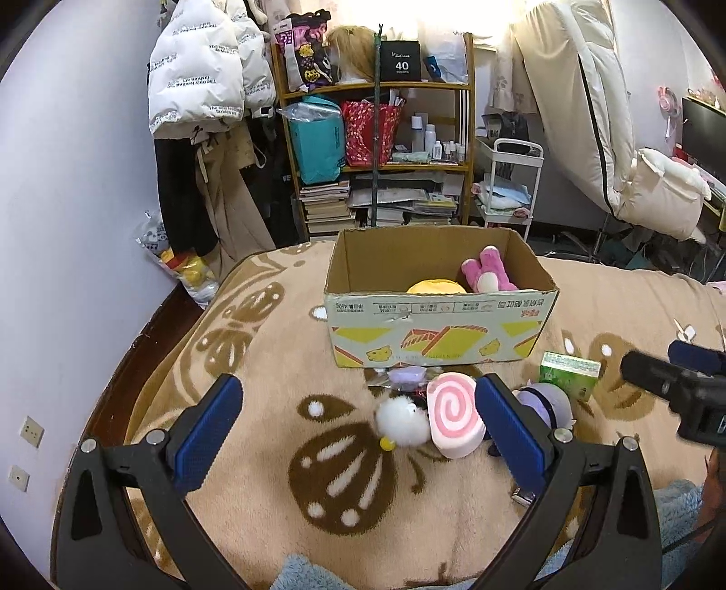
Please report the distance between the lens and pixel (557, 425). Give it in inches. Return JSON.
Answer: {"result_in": 8}
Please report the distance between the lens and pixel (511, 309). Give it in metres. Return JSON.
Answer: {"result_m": 0.25}
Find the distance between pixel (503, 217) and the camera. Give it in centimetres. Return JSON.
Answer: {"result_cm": 88}
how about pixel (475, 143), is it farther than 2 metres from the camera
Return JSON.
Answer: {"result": false}
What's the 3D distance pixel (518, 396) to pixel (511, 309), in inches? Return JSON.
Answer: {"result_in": 4}
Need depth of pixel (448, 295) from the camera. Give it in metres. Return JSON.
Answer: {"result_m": 0.24}
